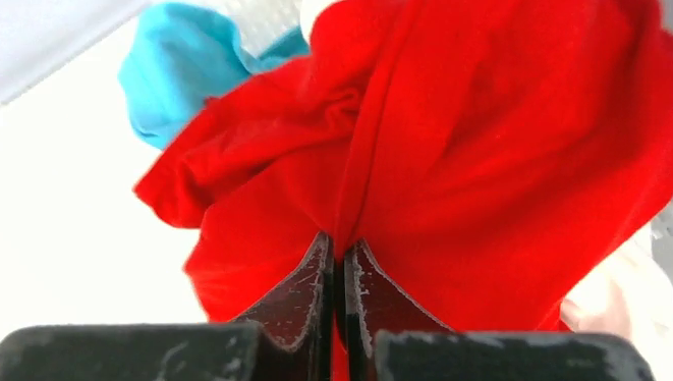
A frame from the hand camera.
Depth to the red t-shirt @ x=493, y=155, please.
Close to 0.143 meters.

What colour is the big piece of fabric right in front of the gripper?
The big piece of fabric is bright red.

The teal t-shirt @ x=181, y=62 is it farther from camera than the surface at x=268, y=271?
yes

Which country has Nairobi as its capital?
Nairobi is the capital of Kenya.

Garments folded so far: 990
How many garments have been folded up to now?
So far, 990 garments have been folded.

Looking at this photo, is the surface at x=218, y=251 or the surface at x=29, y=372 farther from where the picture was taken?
the surface at x=218, y=251

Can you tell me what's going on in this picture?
A dark two-fingered gripper is at a large piece of cloth, with other bits of fabric behind it and a white surface to the left.

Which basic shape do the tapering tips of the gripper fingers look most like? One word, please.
Triangle

